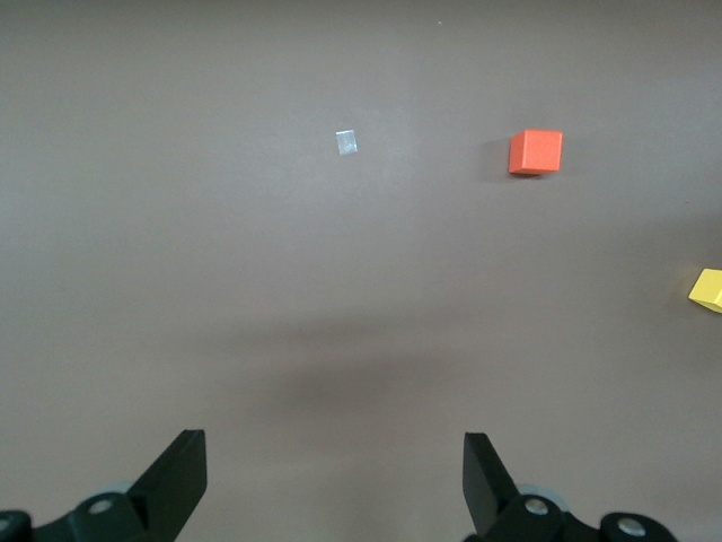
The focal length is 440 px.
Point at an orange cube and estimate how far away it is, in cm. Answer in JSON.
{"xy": [535, 153], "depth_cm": 54.6}
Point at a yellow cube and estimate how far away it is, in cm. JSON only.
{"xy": [705, 293], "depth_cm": 61.9}
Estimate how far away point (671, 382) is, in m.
0.653
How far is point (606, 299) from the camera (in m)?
0.630
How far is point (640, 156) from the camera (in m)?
0.604
